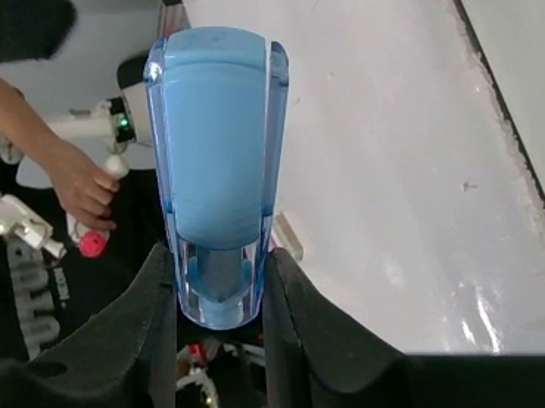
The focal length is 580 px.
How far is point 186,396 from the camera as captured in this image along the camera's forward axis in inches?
40.75

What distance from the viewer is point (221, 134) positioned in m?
0.11

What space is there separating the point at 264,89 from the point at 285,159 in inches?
19.40

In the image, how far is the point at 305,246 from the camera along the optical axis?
0.61m

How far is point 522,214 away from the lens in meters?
0.28

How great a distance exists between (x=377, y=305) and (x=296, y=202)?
15.9 cm

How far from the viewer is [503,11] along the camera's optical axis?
0.26 m

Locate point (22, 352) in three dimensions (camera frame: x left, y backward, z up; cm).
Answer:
(42.2, -96.1, -25.1)

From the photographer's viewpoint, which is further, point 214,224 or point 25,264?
point 25,264

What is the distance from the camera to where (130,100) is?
1.02 metres

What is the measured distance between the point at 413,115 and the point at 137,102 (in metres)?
0.76

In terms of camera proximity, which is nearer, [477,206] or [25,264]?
[477,206]

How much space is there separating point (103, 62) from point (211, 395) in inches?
37.21

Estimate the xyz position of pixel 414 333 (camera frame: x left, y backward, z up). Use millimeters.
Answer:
(-102, -430, -93)

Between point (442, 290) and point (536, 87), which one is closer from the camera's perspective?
point (536, 87)

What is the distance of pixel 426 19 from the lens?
12.02 inches

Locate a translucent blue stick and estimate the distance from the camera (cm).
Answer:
[218,161], 11.7 cm

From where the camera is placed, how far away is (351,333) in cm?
9.2
